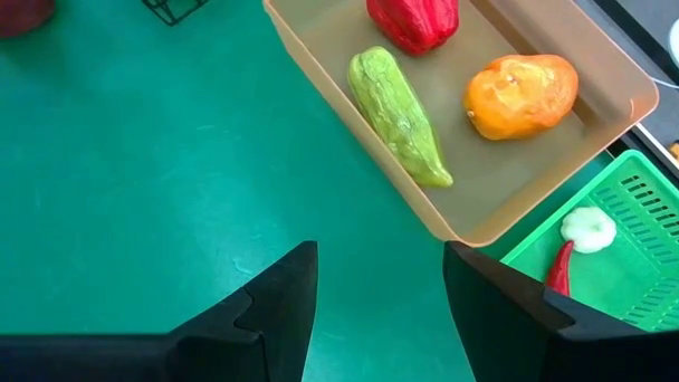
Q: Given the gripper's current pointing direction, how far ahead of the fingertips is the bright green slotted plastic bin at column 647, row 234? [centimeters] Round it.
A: 16 cm
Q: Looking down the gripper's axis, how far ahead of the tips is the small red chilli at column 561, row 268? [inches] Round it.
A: 6 in
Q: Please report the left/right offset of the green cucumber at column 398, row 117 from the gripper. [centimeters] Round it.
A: right by 2 cm
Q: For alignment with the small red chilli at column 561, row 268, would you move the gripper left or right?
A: right
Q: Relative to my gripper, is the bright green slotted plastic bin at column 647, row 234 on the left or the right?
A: right
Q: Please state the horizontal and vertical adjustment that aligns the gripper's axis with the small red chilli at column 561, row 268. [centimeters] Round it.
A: right by 15 cm and down by 9 cm
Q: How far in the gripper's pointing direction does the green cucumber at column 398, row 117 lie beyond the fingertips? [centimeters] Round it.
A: 17 cm
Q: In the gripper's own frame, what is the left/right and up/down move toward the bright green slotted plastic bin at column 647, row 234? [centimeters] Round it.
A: right by 22 cm and down by 7 cm
